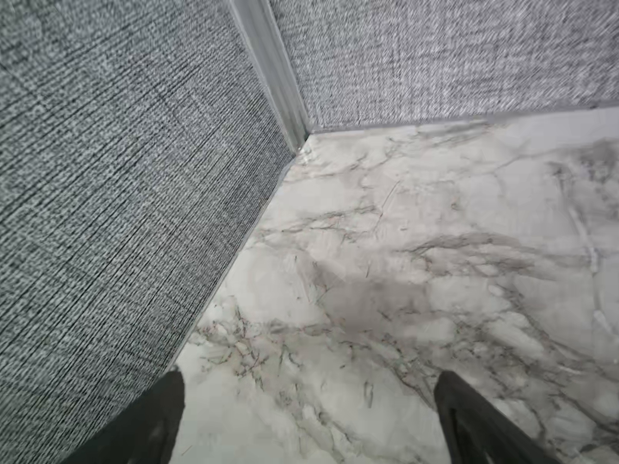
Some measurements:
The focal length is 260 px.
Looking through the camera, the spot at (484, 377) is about 18.6 cm away.
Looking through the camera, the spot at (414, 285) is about 24.1 cm away.
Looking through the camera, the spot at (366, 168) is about 35.7 cm away.
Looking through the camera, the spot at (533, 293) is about 20.8 cm away.
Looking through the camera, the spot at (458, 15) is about 31.6 cm away.
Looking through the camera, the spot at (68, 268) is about 25.2 cm away.
